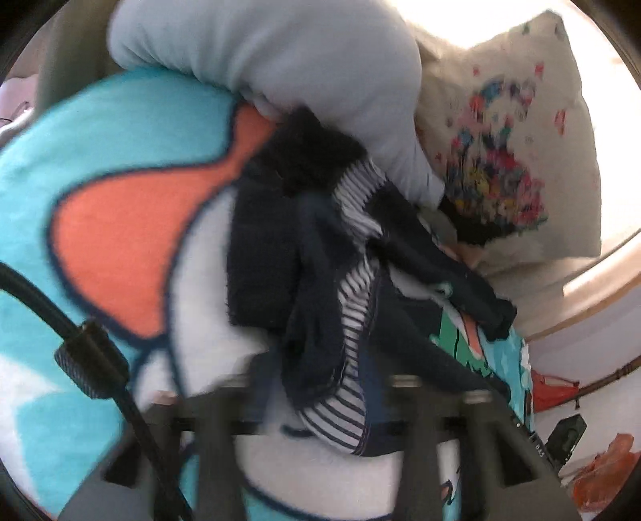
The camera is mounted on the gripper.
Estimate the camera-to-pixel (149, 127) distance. 12.7 centimetres
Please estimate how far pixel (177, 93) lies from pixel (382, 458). 34.1 centimetres
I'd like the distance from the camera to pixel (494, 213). 23.7 centimetres
